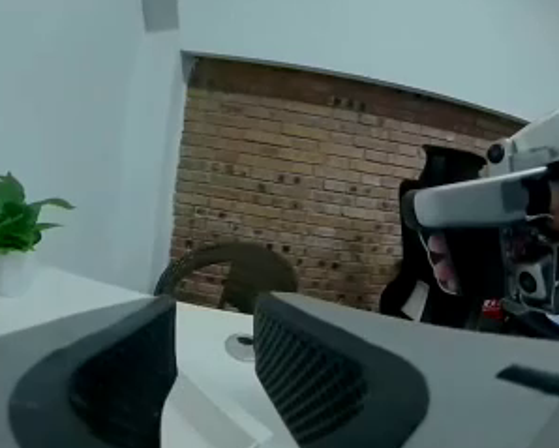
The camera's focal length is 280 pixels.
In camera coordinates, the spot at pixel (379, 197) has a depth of 4.9 feet.
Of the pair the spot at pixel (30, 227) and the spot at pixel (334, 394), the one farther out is the spot at pixel (30, 227).
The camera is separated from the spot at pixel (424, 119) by 4.6 feet.
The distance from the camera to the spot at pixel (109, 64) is 2.3 feet.
